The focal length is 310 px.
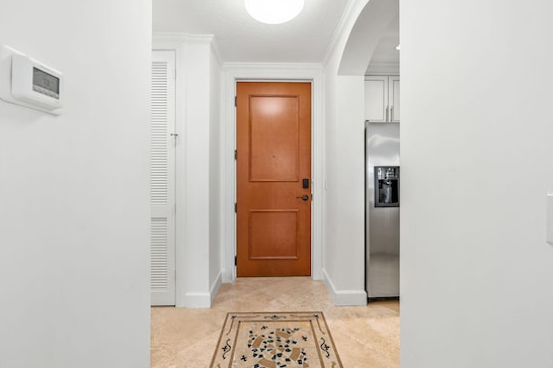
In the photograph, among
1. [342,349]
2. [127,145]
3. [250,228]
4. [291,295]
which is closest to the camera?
[127,145]

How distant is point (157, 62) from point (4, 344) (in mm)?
2679

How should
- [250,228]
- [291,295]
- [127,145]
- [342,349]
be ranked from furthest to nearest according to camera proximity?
[250,228]
[291,295]
[342,349]
[127,145]

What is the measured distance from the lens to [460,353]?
99 centimetres

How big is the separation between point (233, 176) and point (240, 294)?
1.31 metres

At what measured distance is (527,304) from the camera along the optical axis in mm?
735

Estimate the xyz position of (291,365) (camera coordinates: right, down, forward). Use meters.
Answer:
(0.09, 1.11, 1.84)

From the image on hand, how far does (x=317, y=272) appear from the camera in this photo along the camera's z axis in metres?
3.51

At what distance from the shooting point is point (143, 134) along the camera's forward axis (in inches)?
52.4

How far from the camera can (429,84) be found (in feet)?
3.97

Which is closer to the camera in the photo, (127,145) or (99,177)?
(99,177)

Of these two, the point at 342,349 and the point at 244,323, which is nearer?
the point at 342,349

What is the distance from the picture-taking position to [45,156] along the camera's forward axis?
0.77 m

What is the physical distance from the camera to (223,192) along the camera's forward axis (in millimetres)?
3495

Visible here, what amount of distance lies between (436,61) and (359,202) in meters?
1.83

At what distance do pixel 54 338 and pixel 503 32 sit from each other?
1.42 metres

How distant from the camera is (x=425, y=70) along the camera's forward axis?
1.24 metres

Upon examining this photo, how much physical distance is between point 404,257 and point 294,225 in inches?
87.6

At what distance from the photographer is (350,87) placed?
2.87m

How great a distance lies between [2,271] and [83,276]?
28 centimetres

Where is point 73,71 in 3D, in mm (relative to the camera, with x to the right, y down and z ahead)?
(-576, -319, 889)

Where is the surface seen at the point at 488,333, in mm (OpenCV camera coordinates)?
(607, 428, 862)

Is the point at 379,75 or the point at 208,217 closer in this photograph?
the point at 208,217
